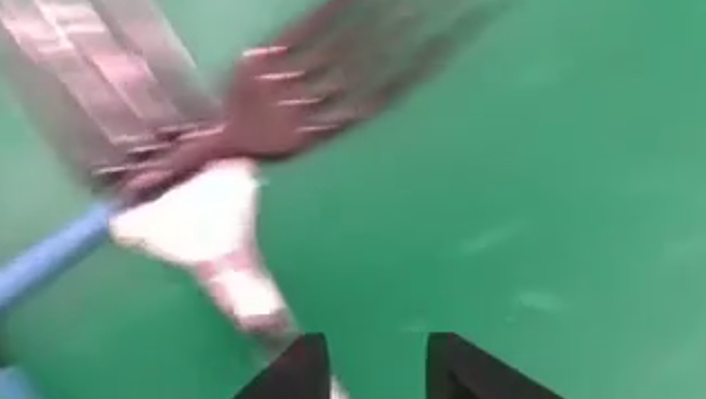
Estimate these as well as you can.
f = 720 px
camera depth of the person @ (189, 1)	no person in this image
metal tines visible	YES
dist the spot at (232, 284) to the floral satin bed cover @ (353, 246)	not in the image
